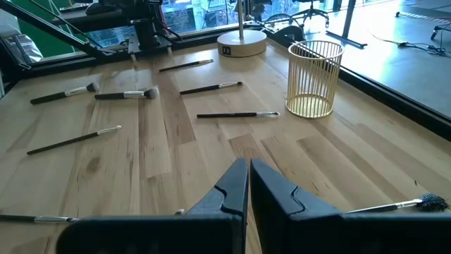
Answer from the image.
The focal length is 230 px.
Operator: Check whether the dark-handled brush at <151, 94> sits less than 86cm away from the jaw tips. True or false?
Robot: True.
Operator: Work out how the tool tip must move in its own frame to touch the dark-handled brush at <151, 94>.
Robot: Left by 17.0cm, then down by 4.3cm, then forward by 36.5cm.
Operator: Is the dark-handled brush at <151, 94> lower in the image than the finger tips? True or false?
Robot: False.
